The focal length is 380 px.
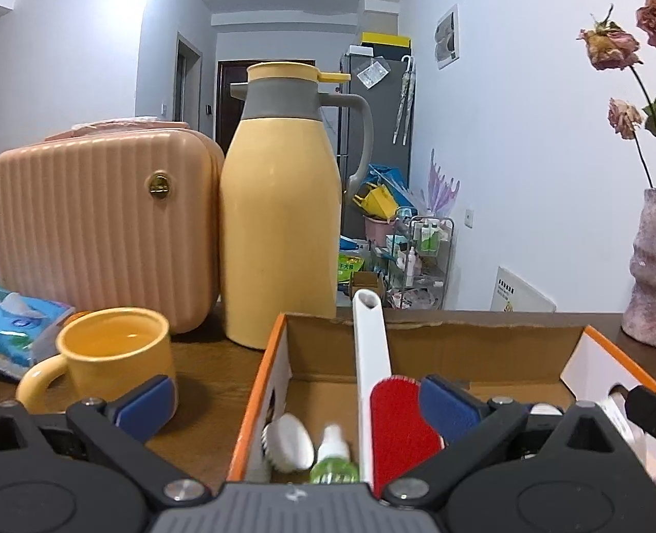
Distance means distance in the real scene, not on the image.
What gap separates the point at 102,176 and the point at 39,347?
7.49 inches

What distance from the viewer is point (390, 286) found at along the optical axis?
229.4 centimetres

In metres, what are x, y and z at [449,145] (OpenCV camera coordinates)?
(0.707, -0.703, 2.079)

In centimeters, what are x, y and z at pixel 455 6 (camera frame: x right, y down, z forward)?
(75.5, -148.2, 173.9)

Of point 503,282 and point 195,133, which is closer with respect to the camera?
point 195,133

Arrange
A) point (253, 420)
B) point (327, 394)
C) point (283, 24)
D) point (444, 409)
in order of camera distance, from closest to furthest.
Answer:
point (444, 409) → point (253, 420) → point (327, 394) → point (283, 24)

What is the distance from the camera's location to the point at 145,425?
104 mm

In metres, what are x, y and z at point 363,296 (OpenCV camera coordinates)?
(0.033, 0.028, 0.356)

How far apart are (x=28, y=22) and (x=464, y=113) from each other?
3.331 meters

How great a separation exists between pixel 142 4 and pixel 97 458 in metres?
2.996

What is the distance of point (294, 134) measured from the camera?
382 millimetres

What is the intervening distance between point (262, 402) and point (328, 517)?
0.184m

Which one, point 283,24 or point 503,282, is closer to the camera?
point 503,282

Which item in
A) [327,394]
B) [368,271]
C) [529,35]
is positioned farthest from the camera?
[368,271]

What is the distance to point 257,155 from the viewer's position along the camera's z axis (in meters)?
0.377

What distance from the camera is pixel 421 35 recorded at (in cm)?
243.0

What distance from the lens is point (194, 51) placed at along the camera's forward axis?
10.878 ft

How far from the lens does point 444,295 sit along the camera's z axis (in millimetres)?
2109

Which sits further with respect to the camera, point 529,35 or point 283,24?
point 283,24

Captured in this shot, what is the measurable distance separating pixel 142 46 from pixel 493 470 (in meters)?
2.984

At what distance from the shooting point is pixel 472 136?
1.758m

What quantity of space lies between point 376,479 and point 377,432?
35mm

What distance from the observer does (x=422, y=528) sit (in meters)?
0.048
